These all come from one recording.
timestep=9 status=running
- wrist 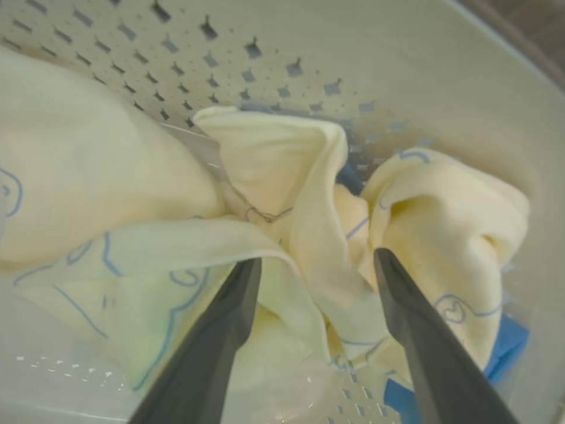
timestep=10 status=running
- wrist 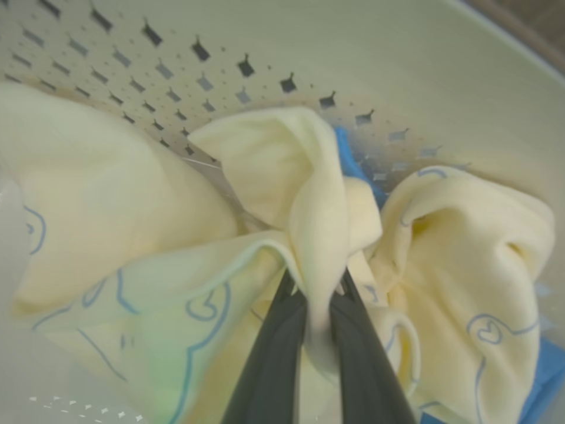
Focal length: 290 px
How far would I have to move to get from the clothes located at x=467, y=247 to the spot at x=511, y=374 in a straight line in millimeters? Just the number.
47
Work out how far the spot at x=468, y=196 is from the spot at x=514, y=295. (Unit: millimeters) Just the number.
32
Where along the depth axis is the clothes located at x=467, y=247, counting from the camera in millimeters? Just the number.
83
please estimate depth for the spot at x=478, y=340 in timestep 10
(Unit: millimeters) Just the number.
93
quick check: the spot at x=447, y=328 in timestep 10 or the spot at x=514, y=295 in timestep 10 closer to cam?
spot at x=514, y=295 in timestep 10
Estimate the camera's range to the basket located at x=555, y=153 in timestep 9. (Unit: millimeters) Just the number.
66
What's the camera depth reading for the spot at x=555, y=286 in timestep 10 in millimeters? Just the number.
89
